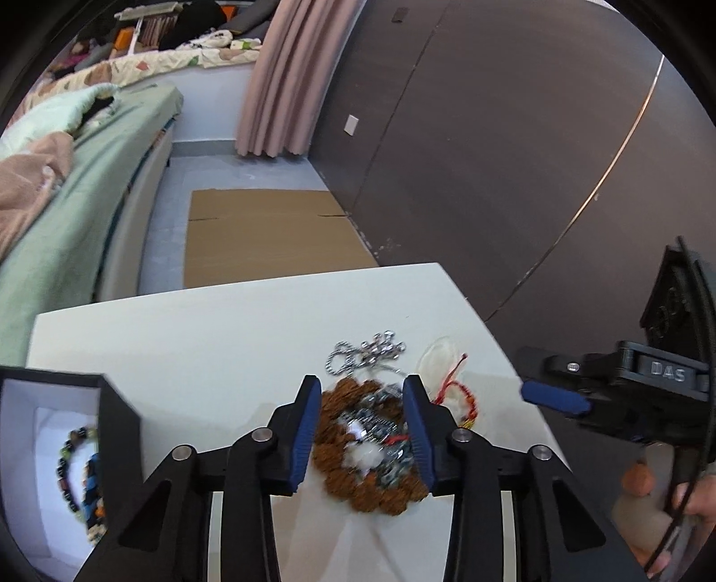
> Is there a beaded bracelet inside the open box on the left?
Yes, there is beaded jewelry inside the open box.
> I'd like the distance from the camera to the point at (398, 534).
0.134 meters
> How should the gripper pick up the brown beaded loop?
Gently, by its outer edge
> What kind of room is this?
It looks like a bedroom, with a bed and a curtain in the background.
